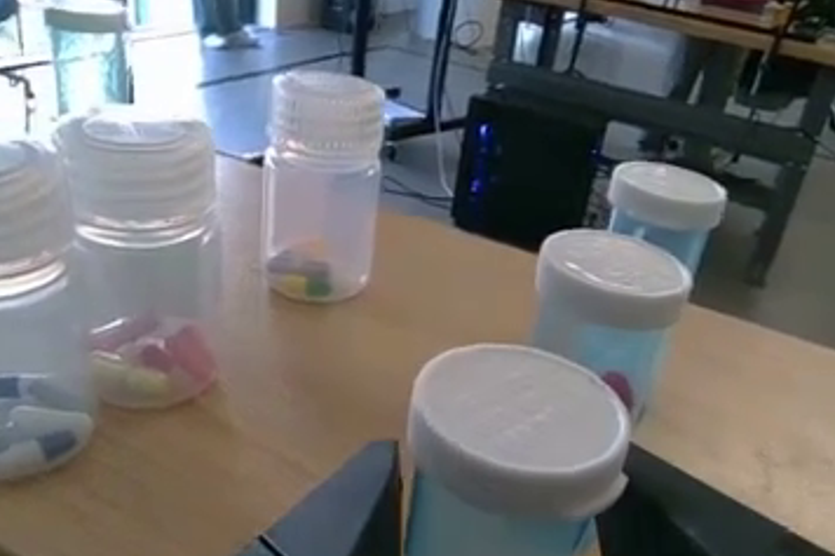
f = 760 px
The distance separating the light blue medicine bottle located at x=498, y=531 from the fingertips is 26 mm.
